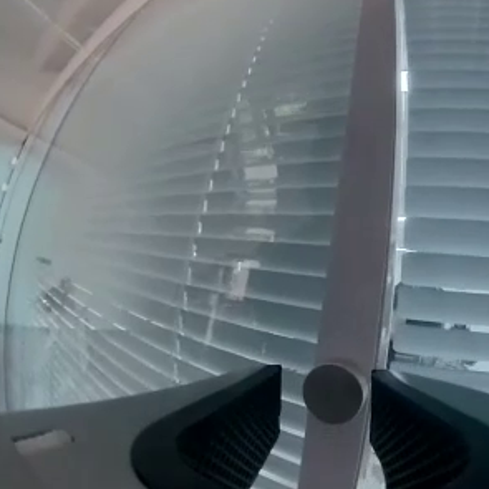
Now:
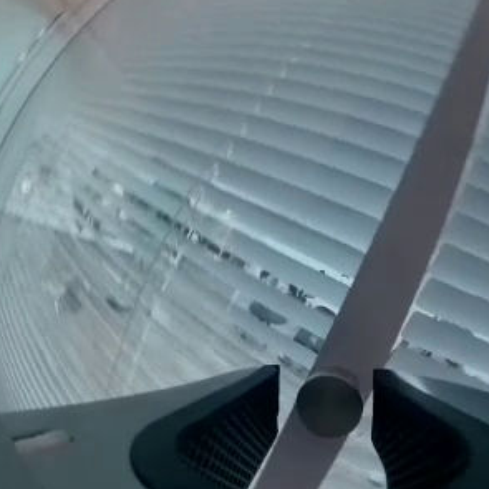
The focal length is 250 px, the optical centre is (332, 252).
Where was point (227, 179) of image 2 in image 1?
[210, 229]
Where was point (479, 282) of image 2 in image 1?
[454, 240]
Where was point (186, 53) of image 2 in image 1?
[147, 137]
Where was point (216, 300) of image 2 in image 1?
[226, 339]
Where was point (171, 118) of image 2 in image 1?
[151, 197]
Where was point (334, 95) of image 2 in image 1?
[276, 128]
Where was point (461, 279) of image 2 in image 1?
[435, 244]
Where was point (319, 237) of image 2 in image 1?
[298, 254]
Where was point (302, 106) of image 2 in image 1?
[253, 148]
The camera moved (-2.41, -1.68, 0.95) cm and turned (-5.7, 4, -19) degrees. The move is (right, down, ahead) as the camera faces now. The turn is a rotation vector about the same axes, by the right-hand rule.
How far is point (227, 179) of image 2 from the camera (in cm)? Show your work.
Match in image 1: (210, 229)
Lens distortion: too large to triangulate
Depth by eye ~ 19.2 cm
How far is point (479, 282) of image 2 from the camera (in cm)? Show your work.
Match in image 1: (454, 240)
Lens distortion: too large to triangulate
Depth by eye ~ 13.8 cm
